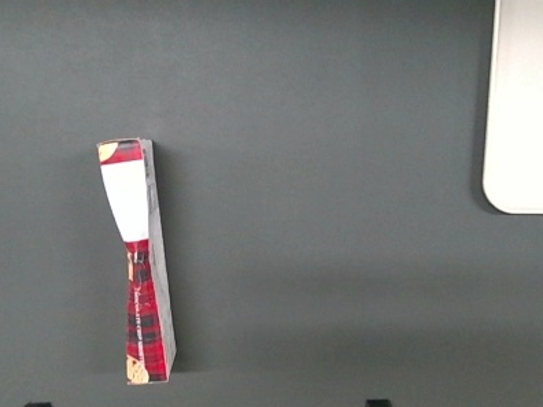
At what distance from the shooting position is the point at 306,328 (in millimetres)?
583

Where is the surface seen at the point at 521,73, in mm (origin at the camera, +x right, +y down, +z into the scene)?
(252, -131, 555)

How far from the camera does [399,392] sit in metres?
0.595

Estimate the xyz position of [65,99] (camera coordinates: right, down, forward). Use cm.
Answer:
(-21.5, -10.8, 54.8)

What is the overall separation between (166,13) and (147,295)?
11.17 inches

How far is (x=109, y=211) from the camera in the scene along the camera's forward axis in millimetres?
564

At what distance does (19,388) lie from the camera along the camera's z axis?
58.3cm

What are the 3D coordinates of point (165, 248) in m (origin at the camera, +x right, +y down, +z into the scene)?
(-0.115, 0.049, 0.569)

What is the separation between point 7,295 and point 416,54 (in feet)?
1.663

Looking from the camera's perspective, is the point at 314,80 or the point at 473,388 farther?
the point at 473,388

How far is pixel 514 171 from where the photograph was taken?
56.7 centimetres

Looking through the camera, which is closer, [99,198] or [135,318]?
[135,318]

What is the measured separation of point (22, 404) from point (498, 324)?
545 millimetres

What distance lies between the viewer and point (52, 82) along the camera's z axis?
546 millimetres

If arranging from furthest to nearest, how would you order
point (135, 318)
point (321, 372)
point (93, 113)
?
point (321, 372) → point (93, 113) → point (135, 318)

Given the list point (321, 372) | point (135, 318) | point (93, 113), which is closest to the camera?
point (135, 318)

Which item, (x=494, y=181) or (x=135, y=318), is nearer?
(x=135, y=318)

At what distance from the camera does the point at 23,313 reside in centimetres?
57.4

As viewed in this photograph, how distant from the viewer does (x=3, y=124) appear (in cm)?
54.9

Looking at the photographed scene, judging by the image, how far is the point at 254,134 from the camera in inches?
22.01

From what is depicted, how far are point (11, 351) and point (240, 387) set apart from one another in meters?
0.263

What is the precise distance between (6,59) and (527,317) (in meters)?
0.619

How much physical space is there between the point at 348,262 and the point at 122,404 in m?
0.304
